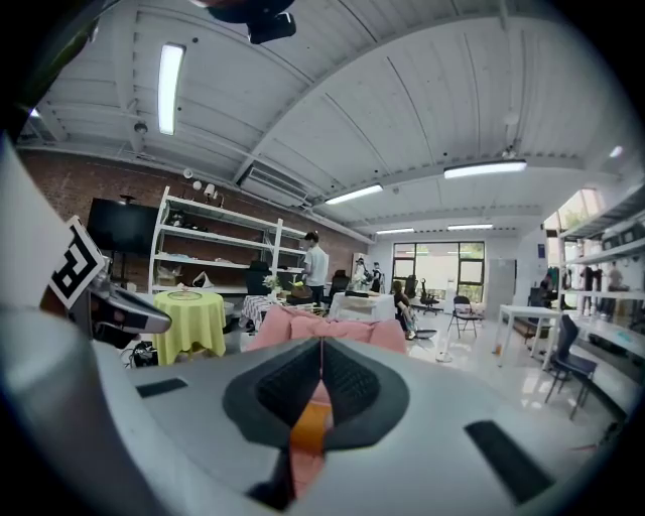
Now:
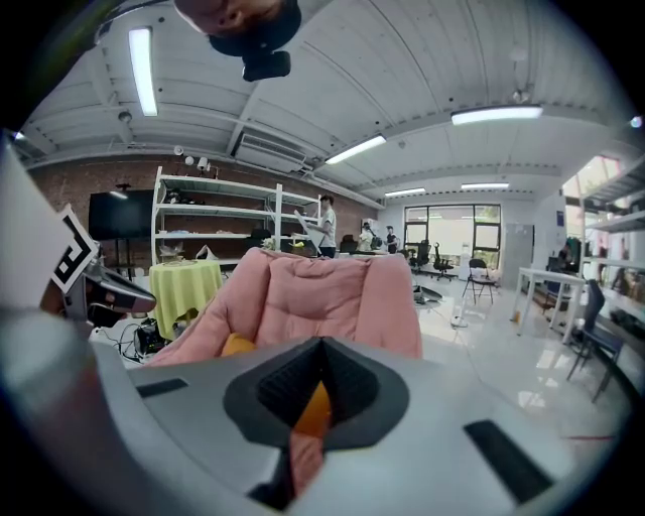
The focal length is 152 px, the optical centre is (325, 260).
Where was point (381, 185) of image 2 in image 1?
[373, 223]
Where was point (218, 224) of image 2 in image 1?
[217, 251]
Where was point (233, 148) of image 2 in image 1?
[240, 178]
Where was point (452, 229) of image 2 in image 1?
[437, 265]
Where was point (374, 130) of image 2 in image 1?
[372, 177]
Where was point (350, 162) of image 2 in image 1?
[347, 203]
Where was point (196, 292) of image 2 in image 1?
[202, 327]
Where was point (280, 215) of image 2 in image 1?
[278, 248]
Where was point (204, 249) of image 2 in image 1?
[201, 275]
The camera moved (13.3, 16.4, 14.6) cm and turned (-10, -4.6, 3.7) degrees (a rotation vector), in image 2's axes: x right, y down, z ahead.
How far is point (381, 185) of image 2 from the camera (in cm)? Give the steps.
Match in image 1: (373, 223)
Lens distortion: too large to triangulate
Depth by eye ~ 396.7 cm
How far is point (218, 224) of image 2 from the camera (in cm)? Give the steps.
Match in image 1: (217, 251)
Lens distortion: too large to triangulate
Depth by eye ~ 241.3 cm
